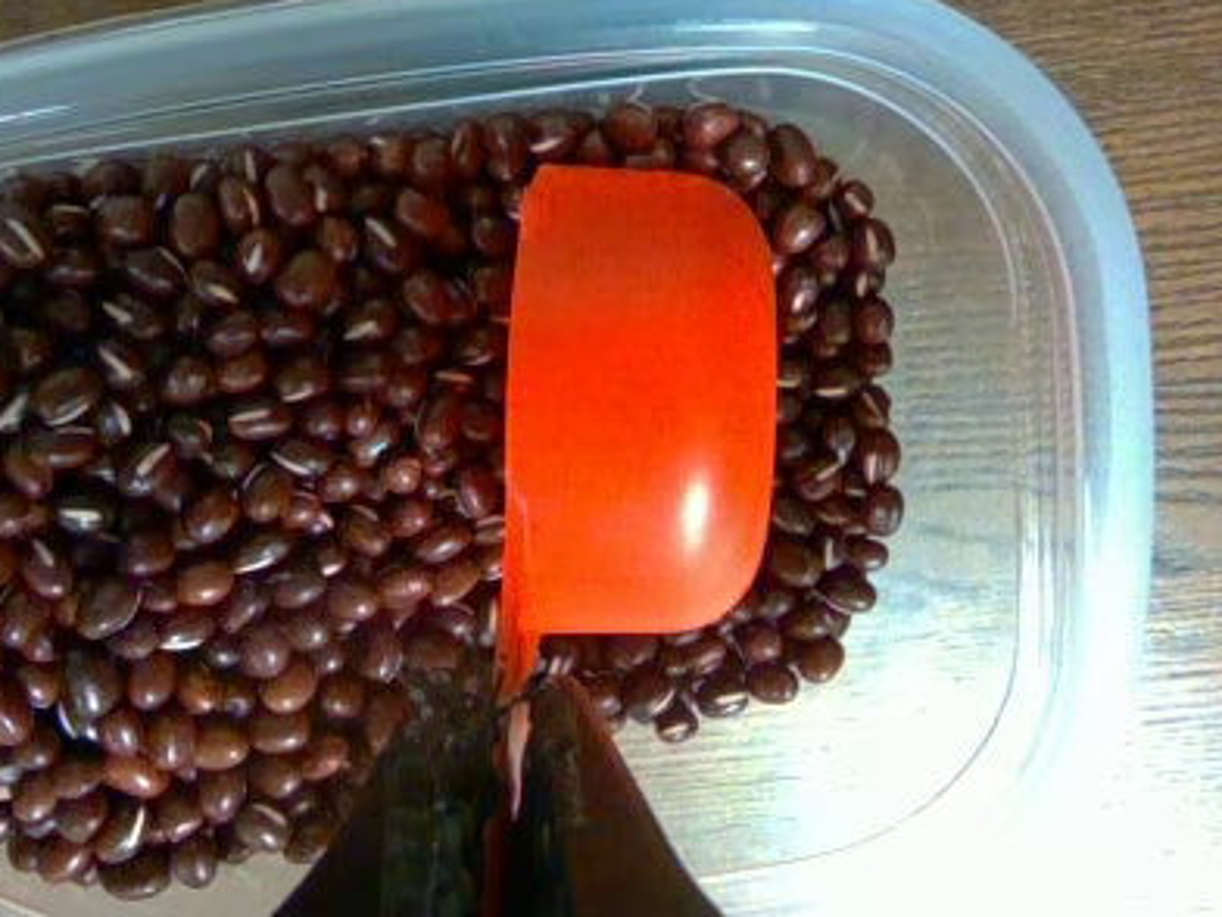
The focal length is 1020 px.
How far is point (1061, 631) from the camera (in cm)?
11.6
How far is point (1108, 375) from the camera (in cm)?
10.3
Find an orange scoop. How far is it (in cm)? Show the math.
Location: (640, 357)
Opposite edges: (633, 633), (650, 171)
Span in the image = √((650 - 633)² + (633 - 171)²) = 462 px
Real span ≈ 5.4 cm
Distance = focal length · real span / span in the image = 1020 · 5.4 / 462 = 11.9 cm
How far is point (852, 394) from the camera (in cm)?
13.8
